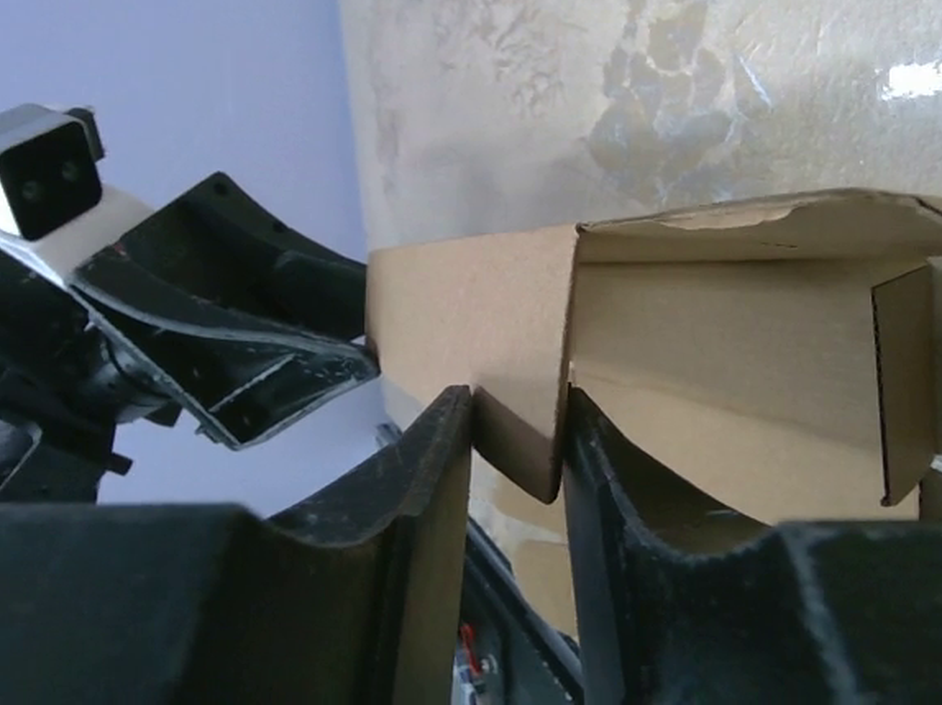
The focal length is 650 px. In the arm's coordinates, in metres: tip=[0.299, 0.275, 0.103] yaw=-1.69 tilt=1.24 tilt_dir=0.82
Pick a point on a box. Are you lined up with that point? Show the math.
Box: pixel (755, 343)
Spot straight below the gripper: (794, 353)
Error right in the image ≈ -0.015 m
Error up in the image ≈ -0.001 m
Image right, in the arm's axes = (cos(yaw), sin(yaw)) = (cos(-1.69), sin(-1.69)) = (-0.119, -0.993)
Image up, in the arm's axes = (-sin(yaw), cos(yaw)) = (0.993, -0.119)
Move = error right × image right + error up × image up = -0.015 × (-0.119, -0.993) + (-0.001) × (0.993, -0.119) = (0.001, 0.015) m
Goal = tip + move = (0.299, 0.275) + (0.001, 0.015) = (0.300, 0.290) m
Length of the move = √(0.001² + 0.015²) = 0.015 m
Lined up (within 0.02 m)? 0.015 < 0.02, so yes
